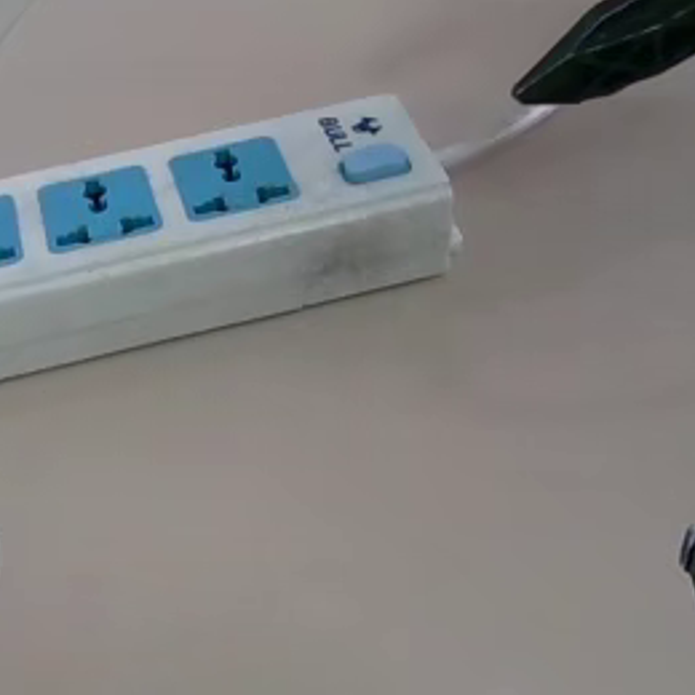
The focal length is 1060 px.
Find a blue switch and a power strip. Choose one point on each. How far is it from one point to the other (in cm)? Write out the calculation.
Blue switch: at (378, 161), depth ≈ 31.1 cm
Power strip: at (159, 241), depth ≈ 30.4 cm
Gap across the image ≈ 6.9 cm
Depth gap = 31.1 − 30.4 = 0.7 cm
Total distance = √(gap across the image² + depth gap²) = √(6.9² + 0.7²) = 6.9 cm
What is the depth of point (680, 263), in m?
0.324
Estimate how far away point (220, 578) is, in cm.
27.0
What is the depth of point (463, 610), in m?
0.257
